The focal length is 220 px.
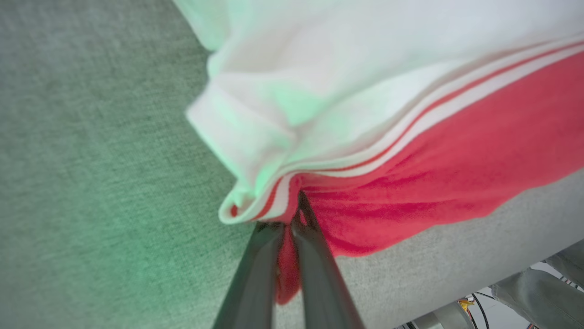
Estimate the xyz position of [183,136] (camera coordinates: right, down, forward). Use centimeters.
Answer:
(-3.8, -0.8, 8.0)

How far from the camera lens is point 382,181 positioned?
99 millimetres

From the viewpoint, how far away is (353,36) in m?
0.072

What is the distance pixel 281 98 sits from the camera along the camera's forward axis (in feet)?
0.245

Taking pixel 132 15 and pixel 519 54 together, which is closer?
pixel 132 15

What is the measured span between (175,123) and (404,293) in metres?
0.160

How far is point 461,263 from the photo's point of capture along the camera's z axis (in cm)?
13.9

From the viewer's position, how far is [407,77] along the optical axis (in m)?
0.082

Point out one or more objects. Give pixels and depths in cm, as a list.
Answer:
- garment (456, 151): 10.1 cm

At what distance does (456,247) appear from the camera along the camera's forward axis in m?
0.131

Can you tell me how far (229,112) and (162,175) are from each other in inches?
1.42

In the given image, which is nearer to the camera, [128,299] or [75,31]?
[75,31]

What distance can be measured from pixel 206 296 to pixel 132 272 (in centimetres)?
3.5

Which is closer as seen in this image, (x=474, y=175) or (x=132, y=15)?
(x=132, y=15)

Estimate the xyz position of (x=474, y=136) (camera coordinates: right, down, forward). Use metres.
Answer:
(0.084, -0.010, 0.100)

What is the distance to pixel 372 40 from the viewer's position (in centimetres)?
7.4

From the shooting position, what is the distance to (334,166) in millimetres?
89

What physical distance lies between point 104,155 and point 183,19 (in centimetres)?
5.3
